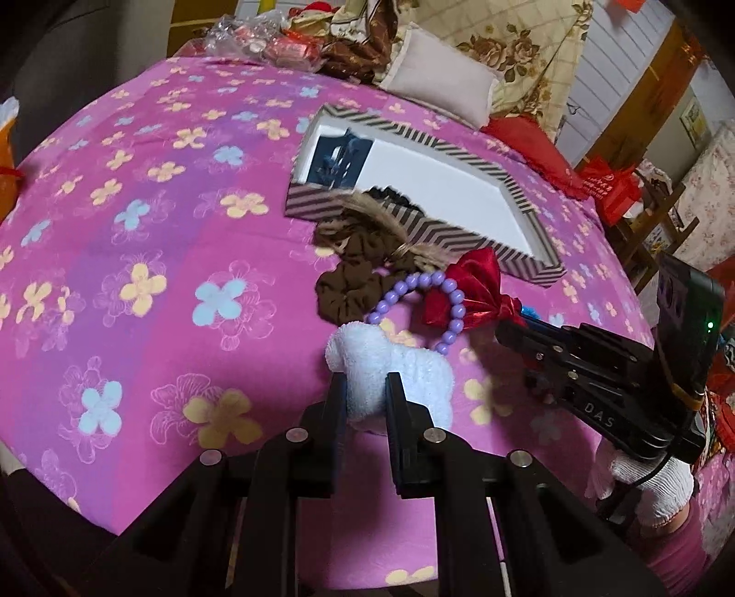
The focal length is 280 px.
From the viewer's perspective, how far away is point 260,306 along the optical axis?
0.587 feet

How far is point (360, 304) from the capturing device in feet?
0.600

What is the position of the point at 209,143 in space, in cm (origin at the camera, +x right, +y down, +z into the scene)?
(-18.7, -19.6, 25.4)

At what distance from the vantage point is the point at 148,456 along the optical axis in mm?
105

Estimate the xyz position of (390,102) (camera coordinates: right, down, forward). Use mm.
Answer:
(53, -487, 536)

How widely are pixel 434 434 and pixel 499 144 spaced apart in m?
0.719

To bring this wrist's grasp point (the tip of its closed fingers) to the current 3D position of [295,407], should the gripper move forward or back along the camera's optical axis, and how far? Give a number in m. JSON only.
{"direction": "forward", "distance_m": 0.023}

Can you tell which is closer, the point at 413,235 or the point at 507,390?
the point at 507,390

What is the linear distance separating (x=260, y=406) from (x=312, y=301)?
0.081m

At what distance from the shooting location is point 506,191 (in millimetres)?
411

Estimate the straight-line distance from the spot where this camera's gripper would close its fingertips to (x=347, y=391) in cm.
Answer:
1.6

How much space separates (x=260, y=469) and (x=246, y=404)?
0.304 feet

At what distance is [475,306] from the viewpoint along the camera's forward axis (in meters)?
0.186

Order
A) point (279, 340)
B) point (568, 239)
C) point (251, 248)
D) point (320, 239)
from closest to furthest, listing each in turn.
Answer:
point (279, 340) → point (251, 248) → point (320, 239) → point (568, 239)

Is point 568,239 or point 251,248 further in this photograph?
point 568,239

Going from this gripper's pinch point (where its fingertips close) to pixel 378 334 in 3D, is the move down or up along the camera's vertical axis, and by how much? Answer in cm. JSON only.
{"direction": "up", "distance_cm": 2.3}

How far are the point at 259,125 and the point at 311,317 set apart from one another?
0.277 meters

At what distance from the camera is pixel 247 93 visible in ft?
1.204

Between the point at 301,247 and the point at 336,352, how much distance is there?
119 mm

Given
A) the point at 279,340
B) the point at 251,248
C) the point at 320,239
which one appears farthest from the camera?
the point at 320,239

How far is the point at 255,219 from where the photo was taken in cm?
21.7

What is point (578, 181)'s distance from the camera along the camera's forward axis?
2.249 feet

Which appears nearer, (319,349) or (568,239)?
(319,349)

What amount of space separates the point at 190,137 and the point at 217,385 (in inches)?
12.13

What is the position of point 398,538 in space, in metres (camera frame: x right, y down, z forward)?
(0.018, 0.137, 0.127)

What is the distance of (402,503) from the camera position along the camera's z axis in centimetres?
14.1

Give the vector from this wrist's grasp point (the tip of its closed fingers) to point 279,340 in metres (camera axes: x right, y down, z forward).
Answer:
(-0.056, -0.015, 0.041)
